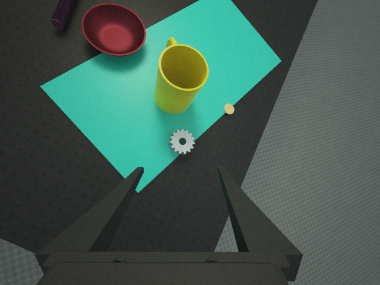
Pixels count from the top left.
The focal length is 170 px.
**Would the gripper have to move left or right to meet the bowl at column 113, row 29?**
left

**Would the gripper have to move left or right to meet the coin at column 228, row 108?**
right

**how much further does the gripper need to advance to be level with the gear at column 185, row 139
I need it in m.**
0.167 metres

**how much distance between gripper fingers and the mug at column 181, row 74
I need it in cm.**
23.8 centimetres

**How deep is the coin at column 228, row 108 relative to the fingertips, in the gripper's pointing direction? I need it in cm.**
24.5 centimetres

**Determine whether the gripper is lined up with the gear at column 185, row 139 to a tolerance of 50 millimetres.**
yes

